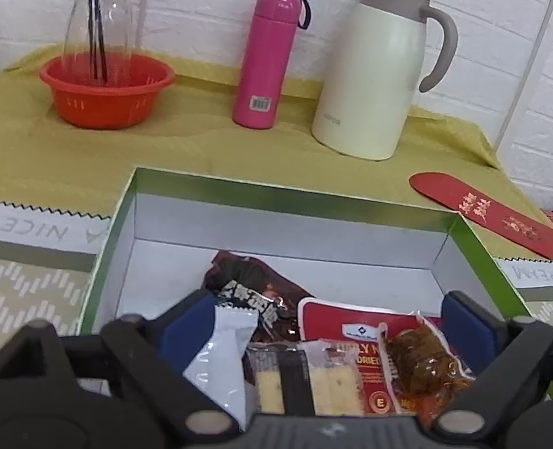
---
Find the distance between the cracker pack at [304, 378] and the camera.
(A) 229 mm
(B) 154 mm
A
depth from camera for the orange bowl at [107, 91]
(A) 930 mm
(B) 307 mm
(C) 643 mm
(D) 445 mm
D
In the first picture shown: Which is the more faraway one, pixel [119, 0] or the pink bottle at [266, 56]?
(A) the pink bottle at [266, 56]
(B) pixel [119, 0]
A
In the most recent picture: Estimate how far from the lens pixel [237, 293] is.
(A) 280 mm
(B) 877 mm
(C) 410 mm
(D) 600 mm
A
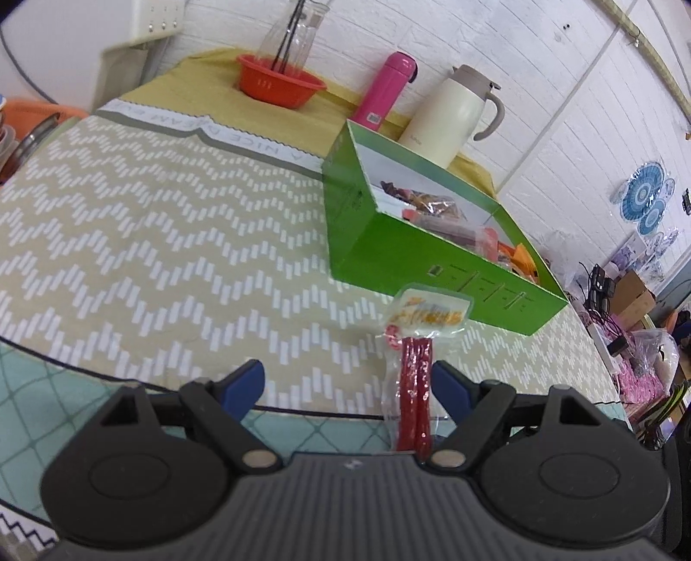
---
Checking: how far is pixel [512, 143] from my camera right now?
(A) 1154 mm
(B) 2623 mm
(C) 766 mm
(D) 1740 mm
C
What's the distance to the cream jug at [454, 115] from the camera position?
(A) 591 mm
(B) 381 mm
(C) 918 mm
A
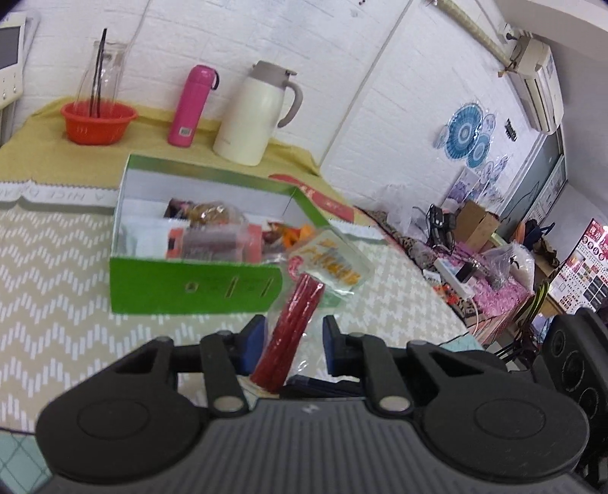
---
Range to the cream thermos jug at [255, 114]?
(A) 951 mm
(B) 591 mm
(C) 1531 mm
B
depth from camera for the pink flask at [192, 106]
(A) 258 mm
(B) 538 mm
B
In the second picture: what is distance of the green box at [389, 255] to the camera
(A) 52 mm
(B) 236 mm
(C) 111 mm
B
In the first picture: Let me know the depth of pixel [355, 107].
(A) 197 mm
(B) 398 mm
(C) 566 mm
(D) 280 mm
C
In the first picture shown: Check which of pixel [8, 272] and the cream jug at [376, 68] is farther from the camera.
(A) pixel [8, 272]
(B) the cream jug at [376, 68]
B
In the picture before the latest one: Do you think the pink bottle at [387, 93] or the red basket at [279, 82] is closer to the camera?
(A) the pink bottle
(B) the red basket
B
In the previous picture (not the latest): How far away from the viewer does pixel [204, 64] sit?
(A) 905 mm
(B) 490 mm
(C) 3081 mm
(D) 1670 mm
B
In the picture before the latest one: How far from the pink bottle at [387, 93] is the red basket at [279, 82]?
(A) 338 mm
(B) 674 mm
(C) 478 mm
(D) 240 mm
D
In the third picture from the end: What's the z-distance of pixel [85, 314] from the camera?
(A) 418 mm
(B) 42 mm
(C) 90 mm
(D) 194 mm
D
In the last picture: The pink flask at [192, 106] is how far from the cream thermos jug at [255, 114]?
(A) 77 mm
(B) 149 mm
B
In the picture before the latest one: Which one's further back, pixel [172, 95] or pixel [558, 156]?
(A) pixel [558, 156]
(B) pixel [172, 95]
A
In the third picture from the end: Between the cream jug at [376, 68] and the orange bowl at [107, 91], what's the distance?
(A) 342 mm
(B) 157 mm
A
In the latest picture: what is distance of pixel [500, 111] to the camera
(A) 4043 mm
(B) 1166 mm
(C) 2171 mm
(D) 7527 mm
B
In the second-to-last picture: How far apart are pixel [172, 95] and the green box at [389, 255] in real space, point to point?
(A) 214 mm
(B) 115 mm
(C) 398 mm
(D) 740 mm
C
